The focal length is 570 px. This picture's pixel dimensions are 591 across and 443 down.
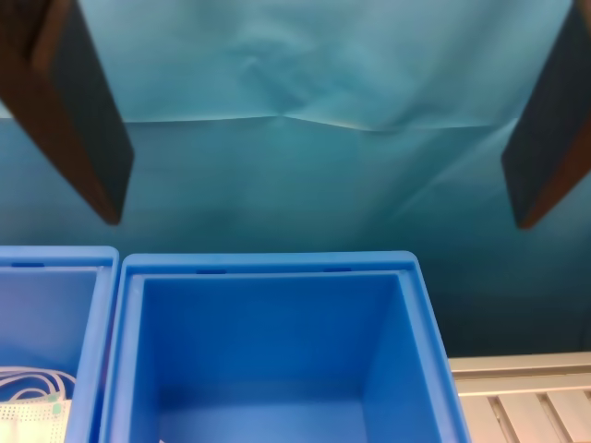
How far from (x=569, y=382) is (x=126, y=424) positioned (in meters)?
0.355

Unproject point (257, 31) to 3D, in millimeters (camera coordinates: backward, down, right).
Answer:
(-360, -119, -26)

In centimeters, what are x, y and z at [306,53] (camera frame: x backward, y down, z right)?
(-37.6, -11.0, 0.5)

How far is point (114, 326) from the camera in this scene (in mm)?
262

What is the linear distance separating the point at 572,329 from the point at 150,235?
45.3 centimetres

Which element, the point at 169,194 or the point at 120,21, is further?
the point at 169,194

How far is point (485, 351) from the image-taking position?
0.623 metres

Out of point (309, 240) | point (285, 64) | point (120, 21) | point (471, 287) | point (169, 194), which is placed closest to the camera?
point (120, 21)

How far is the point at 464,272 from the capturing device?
21.20 inches

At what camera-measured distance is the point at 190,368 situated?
350mm

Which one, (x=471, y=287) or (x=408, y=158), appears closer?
(x=408, y=158)

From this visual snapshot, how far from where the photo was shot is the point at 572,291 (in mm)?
577

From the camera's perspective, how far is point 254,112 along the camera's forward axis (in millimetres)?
407

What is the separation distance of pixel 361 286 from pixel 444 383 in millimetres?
67

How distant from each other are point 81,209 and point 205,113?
0.135 m

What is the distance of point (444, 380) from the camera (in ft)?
0.886

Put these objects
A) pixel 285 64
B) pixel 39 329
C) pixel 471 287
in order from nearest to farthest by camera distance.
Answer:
1. pixel 39 329
2. pixel 285 64
3. pixel 471 287

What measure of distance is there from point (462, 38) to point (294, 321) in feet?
0.715

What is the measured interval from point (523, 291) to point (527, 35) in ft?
0.885

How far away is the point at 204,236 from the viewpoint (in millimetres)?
487

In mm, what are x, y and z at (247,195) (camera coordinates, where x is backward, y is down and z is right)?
(-461, -20, -41)

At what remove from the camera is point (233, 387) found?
37.0cm
